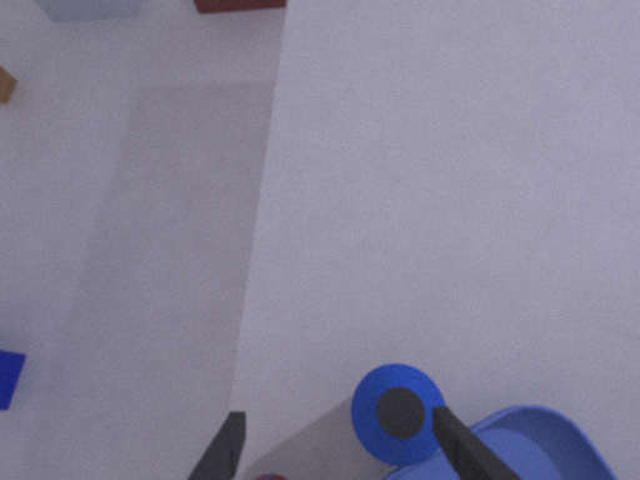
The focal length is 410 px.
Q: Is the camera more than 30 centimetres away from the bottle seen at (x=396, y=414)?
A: nope
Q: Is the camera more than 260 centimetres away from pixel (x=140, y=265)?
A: nope
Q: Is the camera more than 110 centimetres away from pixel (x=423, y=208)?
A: nope
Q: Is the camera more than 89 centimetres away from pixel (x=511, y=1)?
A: nope
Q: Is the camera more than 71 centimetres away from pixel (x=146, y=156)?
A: yep
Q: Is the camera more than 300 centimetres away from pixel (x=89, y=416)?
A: nope
